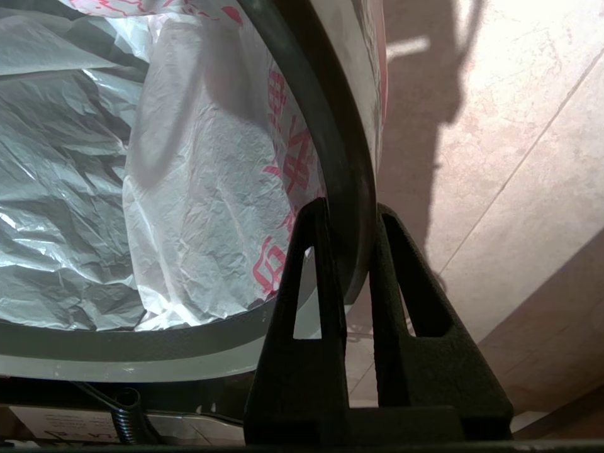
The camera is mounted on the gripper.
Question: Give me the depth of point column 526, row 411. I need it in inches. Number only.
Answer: 39.4

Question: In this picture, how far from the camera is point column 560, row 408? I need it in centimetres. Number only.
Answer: 97.4

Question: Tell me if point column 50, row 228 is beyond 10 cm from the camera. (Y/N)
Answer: Y

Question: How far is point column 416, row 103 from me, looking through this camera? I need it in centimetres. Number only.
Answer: 40.7

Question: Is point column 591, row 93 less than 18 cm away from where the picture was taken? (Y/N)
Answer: N

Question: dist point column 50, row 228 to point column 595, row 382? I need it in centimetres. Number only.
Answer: 110.3

